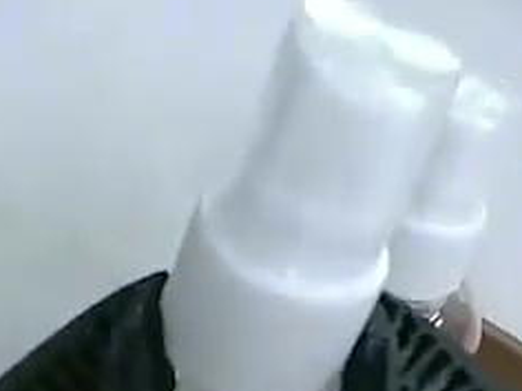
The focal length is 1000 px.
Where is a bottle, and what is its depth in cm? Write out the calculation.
Position in the image: (277, 279)
Edge pixels: (164, 321), (337, 374)
Size in the image = √((337 − 164)² + (374 − 321)²) = 181 px
Real size ≈ 2.3 cm
Distance = focal length × real size ÷ size in the image = 1000 × 2.3 ÷ 181 = 12.7 cm
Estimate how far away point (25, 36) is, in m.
0.368
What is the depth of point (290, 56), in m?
0.108
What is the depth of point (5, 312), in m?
0.302
